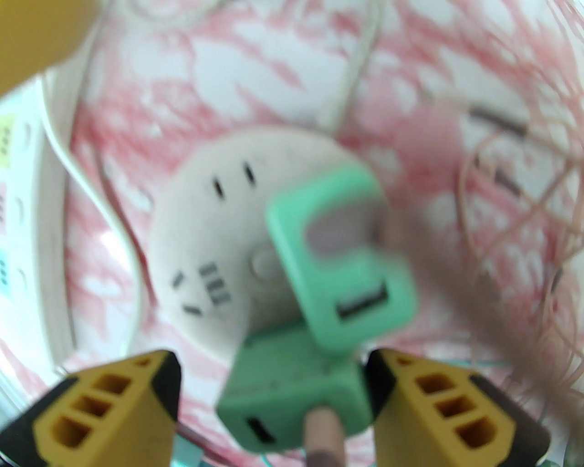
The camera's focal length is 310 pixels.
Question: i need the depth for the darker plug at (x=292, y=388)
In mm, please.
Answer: The camera is 65 mm from the darker plug at (x=292, y=388).

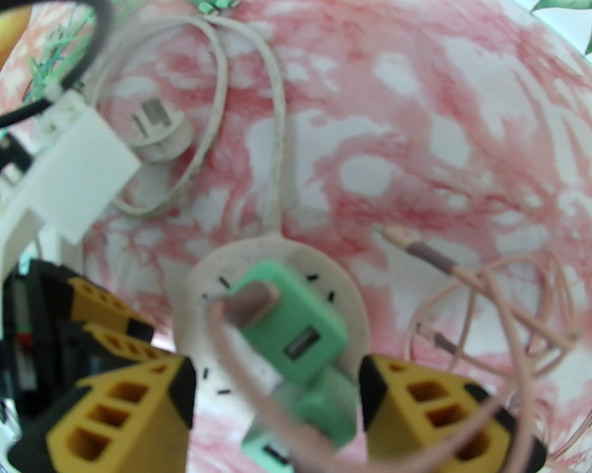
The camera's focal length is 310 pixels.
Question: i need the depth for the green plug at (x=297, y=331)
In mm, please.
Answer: The camera is 113 mm from the green plug at (x=297, y=331).

